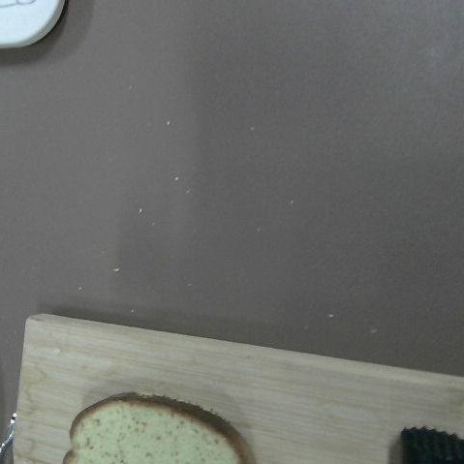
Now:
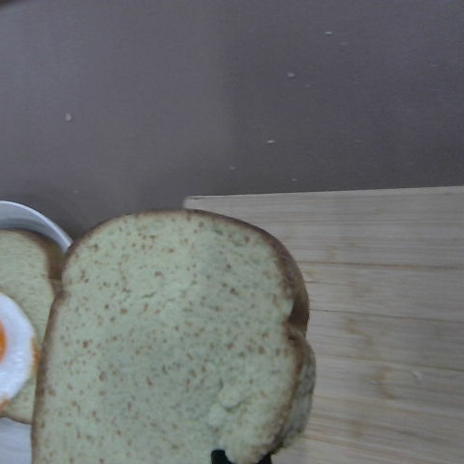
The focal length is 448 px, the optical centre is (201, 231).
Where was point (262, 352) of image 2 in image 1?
out of view
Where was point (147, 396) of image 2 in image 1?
out of view
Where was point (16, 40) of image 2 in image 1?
out of view
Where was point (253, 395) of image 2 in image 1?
out of view
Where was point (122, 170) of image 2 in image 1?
out of view
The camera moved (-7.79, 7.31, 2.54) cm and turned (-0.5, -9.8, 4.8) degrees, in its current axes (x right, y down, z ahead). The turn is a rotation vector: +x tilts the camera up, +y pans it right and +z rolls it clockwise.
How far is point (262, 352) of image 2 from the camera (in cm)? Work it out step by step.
Match in image 1: out of view, so can't triangulate
Estimated depth ≈ 12.8 cm
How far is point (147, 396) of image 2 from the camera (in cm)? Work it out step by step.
Match in image 1: out of view, so can't triangulate
Estimated depth ≈ 13.9 cm
